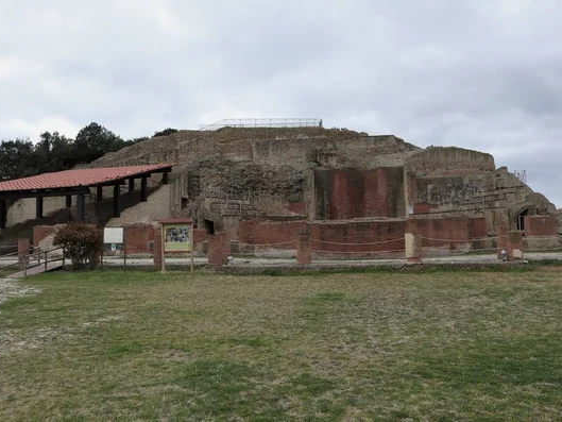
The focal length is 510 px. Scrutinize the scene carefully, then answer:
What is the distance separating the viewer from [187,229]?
15051mm

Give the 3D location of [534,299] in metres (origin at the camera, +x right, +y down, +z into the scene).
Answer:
(4.32, 1.50, 8.79)

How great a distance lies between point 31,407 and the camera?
4.21 metres

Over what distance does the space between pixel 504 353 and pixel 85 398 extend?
4.17m

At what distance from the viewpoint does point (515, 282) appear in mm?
10903

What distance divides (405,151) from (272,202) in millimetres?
10985

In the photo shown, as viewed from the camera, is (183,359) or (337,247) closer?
(183,359)

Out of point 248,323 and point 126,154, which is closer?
point 248,323

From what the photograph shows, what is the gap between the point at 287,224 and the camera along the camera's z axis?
18.9 m

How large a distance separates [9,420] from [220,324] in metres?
3.66

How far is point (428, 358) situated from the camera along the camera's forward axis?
17.6ft

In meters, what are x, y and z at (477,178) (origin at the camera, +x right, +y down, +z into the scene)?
(9.52, -1.60, 25.01)

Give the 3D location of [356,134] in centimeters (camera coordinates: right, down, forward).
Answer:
(553, -561, 3782)

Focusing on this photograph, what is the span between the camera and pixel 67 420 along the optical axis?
3.92 m

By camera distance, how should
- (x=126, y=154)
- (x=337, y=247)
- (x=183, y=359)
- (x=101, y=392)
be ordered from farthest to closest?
(x=126, y=154), (x=337, y=247), (x=183, y=359), (x=101, y=392)

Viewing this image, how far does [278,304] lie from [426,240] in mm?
10144

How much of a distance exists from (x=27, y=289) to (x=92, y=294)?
7.22ft

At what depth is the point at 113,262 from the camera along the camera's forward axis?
58.9 feet

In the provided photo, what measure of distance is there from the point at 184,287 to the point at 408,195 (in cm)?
1334

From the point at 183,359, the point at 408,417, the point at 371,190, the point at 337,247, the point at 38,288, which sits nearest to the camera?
the point at 408,417

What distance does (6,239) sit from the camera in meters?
29.6

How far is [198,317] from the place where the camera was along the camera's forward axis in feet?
26.2
